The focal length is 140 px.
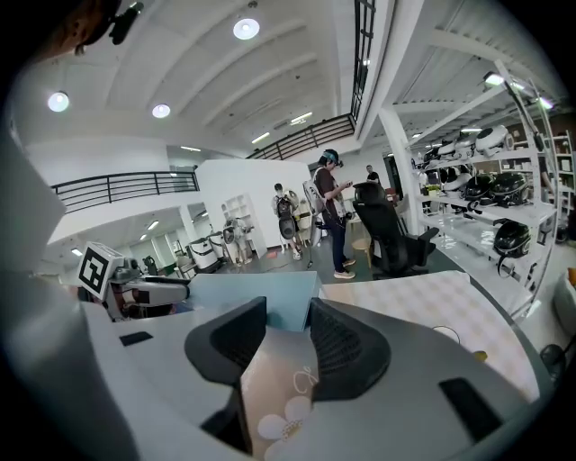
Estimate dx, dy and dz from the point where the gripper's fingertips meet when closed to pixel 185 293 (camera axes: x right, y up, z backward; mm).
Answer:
(-145, -37, -55)

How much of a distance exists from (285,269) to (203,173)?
438.5cm

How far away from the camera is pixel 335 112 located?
539.1 cm

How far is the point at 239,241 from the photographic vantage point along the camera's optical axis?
3.884 m

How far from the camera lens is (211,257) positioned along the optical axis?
3.764m

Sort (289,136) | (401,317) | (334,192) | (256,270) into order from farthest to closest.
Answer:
1. (289,136)
2. (256,270)
3. (334,192)
4. (401,317)

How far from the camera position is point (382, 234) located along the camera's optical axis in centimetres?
96.2

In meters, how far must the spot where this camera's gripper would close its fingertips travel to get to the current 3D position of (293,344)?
0.301

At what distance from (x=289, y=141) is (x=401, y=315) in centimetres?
558.6

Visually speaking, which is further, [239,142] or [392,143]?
[239,142]

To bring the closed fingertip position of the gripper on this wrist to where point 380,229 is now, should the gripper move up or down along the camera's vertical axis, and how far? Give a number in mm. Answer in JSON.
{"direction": "up", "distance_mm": 73}

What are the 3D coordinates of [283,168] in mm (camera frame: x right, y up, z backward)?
(-153, 1636, -3338)

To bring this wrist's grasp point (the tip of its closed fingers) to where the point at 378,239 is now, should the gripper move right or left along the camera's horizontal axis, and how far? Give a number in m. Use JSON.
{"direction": "right", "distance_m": 0.757}

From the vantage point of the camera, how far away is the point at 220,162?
3816mm

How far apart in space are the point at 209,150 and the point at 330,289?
24.203 feet

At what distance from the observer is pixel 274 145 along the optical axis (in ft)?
15.603

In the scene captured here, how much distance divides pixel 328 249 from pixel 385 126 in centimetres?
262.5

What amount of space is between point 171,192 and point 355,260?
18.618 ft

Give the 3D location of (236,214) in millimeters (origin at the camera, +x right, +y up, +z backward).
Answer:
(-1600, 516, -3950)

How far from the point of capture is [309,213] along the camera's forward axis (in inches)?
127.18

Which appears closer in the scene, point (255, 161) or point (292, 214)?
point (292, 214)

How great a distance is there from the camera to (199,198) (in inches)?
172.73

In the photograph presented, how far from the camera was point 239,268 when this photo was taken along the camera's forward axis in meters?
3.388

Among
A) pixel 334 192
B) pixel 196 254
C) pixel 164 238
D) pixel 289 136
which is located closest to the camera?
pixel 334 192

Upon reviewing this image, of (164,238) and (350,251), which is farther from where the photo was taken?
(164,238)

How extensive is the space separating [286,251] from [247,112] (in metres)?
6.512

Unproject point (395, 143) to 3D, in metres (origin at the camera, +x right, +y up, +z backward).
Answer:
(1.783, 1.476, -1.685)
